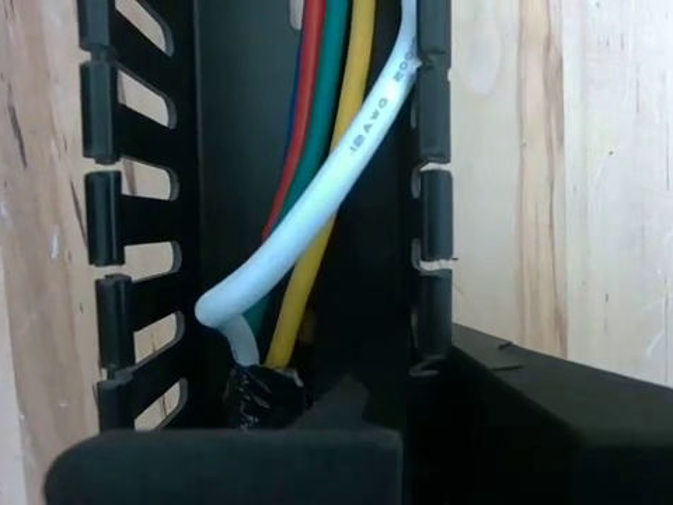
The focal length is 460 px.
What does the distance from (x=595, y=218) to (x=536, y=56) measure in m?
0.04

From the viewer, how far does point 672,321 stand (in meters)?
0.11

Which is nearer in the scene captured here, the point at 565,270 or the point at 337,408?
the point at 337,408

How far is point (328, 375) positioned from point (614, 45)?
10.4cm

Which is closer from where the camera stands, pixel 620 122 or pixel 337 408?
pixel 337 408

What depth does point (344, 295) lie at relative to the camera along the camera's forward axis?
0.11 m

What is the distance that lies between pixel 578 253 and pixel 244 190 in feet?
0.27

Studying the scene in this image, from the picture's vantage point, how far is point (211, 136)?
0.11 metres

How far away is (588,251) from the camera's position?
109 mm

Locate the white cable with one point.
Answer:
(332, 167)

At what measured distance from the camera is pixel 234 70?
0.11 m

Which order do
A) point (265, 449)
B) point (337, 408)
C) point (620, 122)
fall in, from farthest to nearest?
1. point (620, 122)
2. point (337, 408)
3. point (265, 449)

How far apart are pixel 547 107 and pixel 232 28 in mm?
77

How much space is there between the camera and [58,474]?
0.04m

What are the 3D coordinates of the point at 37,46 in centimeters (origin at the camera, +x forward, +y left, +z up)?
(10.9, 7.0, 4.8)

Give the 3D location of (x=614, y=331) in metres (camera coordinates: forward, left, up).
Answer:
(0.112, -0.071, -0.020)

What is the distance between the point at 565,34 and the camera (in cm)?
10.4

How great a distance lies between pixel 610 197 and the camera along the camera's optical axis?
0.11 m
